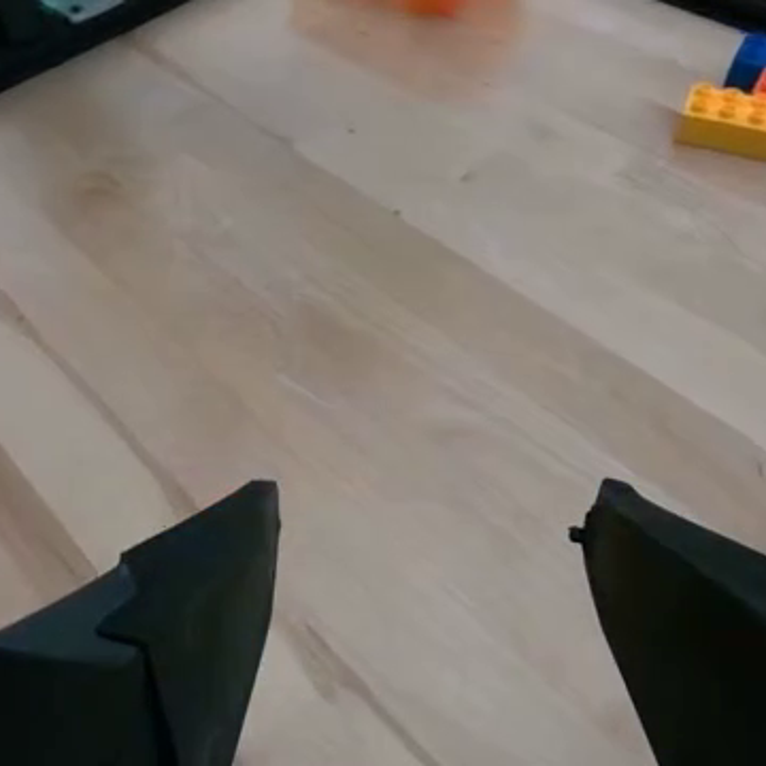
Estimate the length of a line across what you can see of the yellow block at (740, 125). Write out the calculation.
Actual size ≈ 3.5 cm
Opposite edges: (735, 152), (746, 94)
Size in the image = sqrt((746 - 735)^2 + (152 - 94)^2) = 59 px
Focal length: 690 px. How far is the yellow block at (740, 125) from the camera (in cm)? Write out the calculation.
Distance = focal length * actual size / size in the image = 690 * 3.5 / 59 = 40.9 cm
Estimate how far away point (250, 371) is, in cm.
33.4
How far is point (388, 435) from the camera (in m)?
0.309
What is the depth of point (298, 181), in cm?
41.3
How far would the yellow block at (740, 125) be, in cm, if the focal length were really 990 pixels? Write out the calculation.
Distance = focal length * actual size / size in the image = 990 * 3.5 / 59 = 58.7 cm
